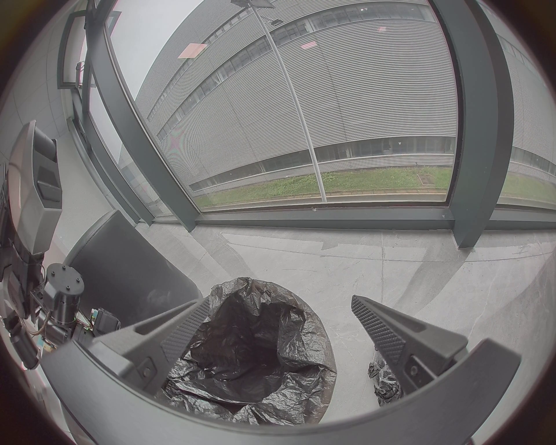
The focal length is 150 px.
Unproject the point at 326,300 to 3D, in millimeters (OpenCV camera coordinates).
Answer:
(136, 211, 376)

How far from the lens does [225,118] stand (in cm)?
50.5

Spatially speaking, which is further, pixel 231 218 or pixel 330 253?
pixel 231 218

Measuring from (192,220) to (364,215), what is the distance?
1110 millimetres

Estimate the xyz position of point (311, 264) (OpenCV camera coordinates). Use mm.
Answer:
(113, 136, 482)

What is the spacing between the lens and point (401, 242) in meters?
0.395

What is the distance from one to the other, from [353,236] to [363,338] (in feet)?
1.066

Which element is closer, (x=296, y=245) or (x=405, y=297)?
(x=405, y=297)

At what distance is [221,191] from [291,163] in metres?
0.465

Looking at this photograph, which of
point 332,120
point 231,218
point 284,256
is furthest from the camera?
point 231,218

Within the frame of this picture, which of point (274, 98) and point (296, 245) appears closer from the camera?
point (274, 98)

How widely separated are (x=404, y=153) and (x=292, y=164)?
38.4 centimetres

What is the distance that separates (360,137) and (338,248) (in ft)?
1.184

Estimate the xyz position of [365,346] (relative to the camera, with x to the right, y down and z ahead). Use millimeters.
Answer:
(203, 280, 253)

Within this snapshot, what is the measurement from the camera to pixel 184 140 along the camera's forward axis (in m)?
0.658

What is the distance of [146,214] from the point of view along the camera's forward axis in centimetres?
182.8

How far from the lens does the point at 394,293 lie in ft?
1.012

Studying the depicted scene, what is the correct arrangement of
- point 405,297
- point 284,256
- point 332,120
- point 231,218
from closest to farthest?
point 405,297
point 332,120
point 284,256
point 231,218

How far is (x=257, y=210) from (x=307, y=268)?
1.419 ft

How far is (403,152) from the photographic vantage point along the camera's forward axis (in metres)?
0.343

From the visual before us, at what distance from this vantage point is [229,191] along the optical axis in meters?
0.797

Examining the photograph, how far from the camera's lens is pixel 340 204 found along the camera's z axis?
568mm

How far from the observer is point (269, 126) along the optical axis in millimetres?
474
